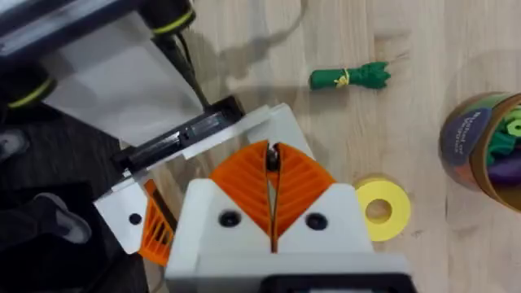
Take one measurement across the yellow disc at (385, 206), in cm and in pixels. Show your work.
True span ≈ 8.7 cm
Opposite edges: (376, 177), (395, 235)
Span in pixels = sqrt((395 - 376)^2 + (235 - 177)^2) = 61 px
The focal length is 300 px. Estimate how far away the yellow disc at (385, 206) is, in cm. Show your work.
Depth = focal length * true span / span in pixels = 300 * 8.7 / 61 = 42.8 cm
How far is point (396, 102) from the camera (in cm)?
40.7
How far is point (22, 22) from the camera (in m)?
0.098
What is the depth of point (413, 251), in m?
0.440
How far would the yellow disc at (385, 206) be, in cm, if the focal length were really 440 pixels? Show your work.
Depth = focal length * true span / span in pixels = 440 * 8.7 / 61 = 62.8 cm
